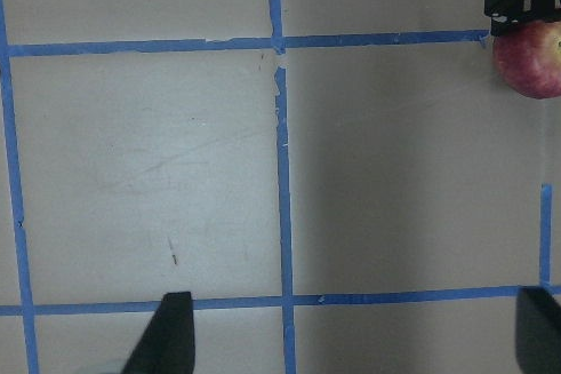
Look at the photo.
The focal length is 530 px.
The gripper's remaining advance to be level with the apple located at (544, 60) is 253 mm.
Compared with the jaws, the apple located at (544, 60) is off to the right.
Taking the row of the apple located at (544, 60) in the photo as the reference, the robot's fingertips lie below it.
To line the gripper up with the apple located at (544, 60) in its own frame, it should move 163 mm right and 68 mm up.
